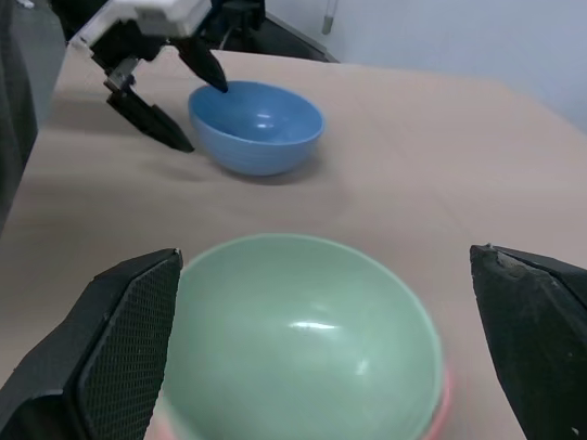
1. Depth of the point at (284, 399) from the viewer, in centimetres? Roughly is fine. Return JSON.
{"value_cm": 24}
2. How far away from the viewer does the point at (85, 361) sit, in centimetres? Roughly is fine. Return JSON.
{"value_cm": 6}
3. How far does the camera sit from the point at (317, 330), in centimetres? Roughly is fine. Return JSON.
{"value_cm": 27}
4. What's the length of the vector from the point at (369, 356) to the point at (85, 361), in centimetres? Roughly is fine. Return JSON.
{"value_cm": 21}
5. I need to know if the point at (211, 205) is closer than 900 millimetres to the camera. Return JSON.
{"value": true}
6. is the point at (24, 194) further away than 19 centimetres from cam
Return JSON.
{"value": true}
